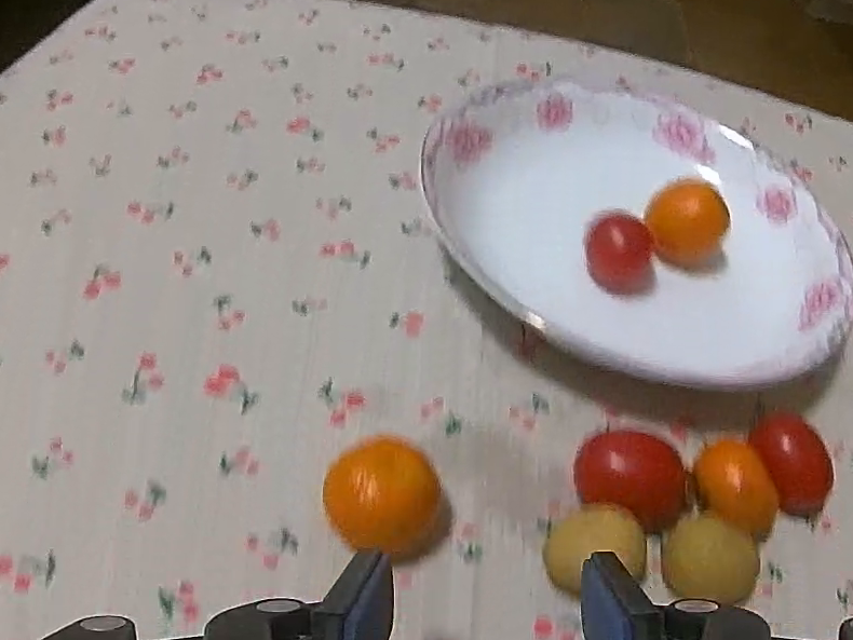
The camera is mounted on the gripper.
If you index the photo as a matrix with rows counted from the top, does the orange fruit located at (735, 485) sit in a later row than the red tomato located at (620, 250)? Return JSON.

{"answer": "yes"}

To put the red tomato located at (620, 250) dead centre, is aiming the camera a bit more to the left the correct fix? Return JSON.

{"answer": "no"}

